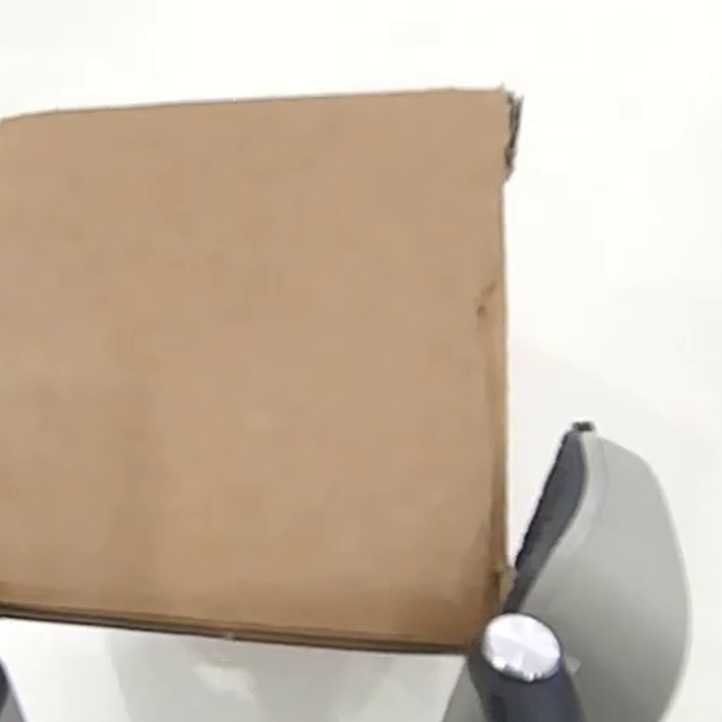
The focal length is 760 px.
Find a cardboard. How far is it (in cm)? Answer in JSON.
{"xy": [234, 390], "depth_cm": 10.0}
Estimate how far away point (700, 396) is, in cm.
18.0
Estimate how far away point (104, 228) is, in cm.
10.8
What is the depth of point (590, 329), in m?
0.19
